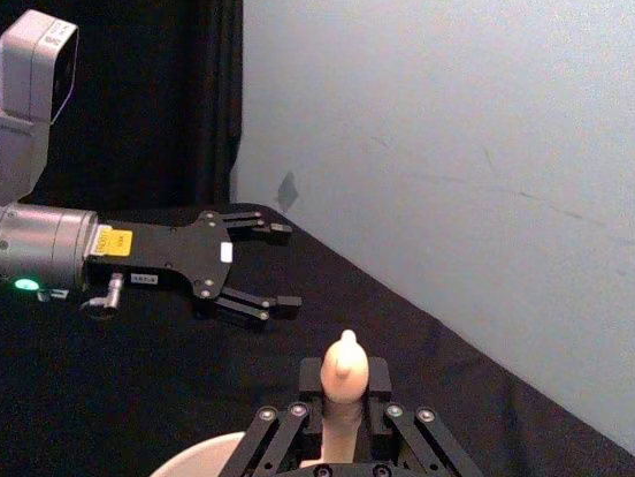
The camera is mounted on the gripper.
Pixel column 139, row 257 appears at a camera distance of 31.2 cm.
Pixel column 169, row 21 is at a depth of 82.3 cm.
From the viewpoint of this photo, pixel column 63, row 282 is 29.9 cm away.
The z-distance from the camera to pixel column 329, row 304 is 55.2 cm.
